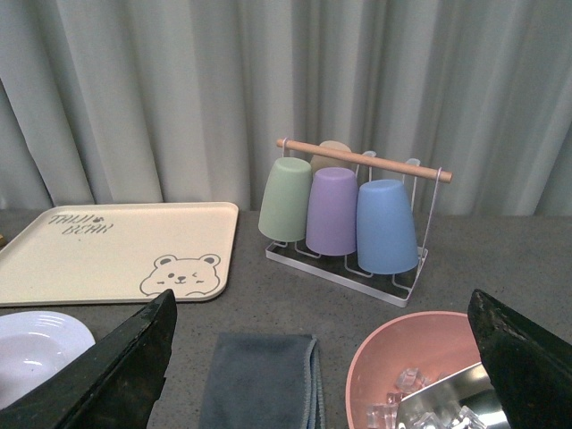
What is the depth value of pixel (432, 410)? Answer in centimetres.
30.4 centimetres

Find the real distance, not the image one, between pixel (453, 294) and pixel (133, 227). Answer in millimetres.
556 millimetres

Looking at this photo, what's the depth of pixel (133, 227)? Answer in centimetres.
66.5 centimetres

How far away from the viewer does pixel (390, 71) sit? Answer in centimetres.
61.9 centimetres

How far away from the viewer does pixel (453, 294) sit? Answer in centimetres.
50.3 centimetres

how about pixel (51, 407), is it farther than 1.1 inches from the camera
yes

